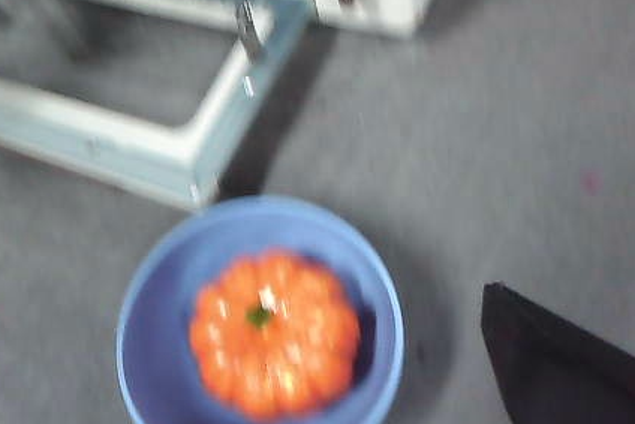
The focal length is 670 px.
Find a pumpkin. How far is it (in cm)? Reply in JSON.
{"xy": [271, 333], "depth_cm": 31.1}
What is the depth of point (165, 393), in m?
0.332
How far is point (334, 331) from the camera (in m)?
0.309
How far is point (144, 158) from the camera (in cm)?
39.9
